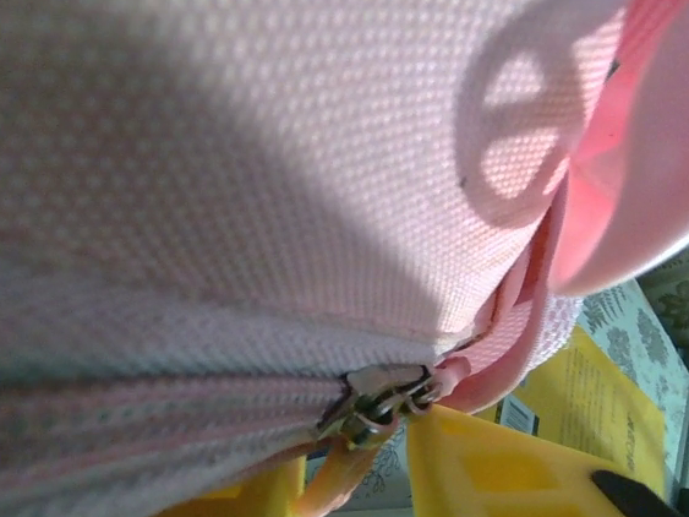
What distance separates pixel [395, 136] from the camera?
7.1 centimeters

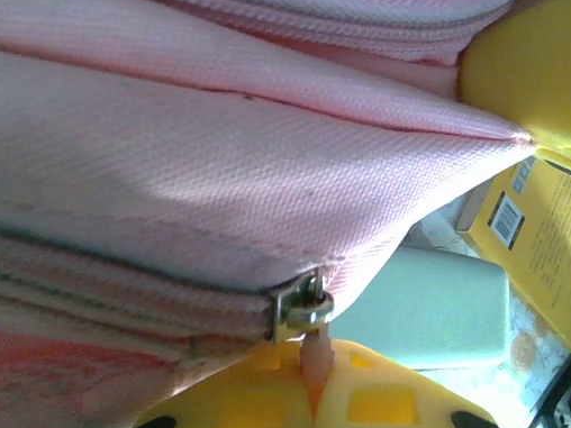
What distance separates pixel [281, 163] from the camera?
7.2 centimeters

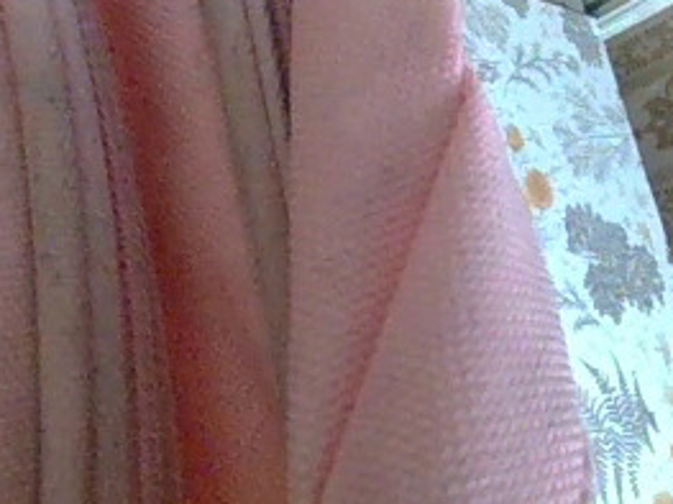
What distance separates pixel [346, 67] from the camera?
8.7 centimeters

